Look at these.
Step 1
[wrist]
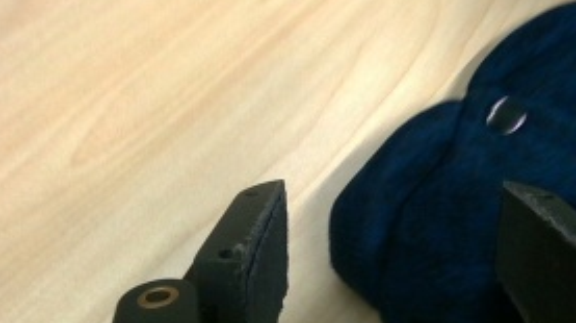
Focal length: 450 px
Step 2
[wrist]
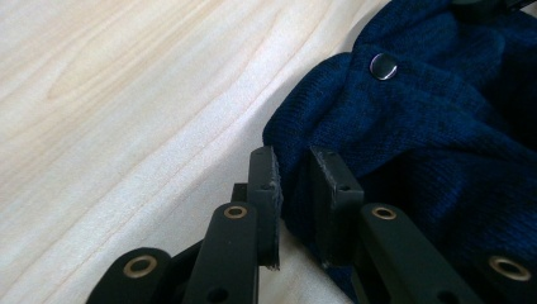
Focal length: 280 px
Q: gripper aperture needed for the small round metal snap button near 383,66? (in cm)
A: 1.1 cm
